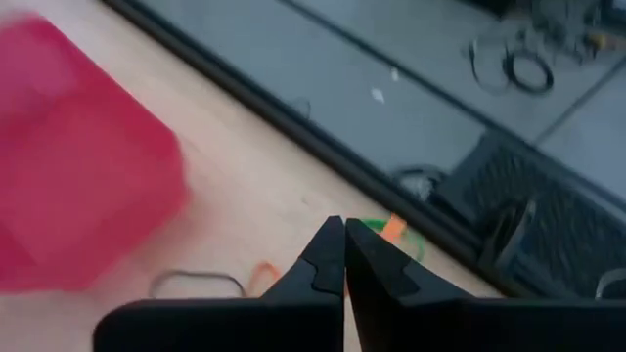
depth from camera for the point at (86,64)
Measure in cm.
I'd estimate 25cm.
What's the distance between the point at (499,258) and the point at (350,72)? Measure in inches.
roughly 31in
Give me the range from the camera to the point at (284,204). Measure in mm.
About 263mm from the camera.
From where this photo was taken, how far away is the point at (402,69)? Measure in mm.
About 958mm from the camera.
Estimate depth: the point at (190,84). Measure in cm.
About 31cm.
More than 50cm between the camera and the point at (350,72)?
Yes.
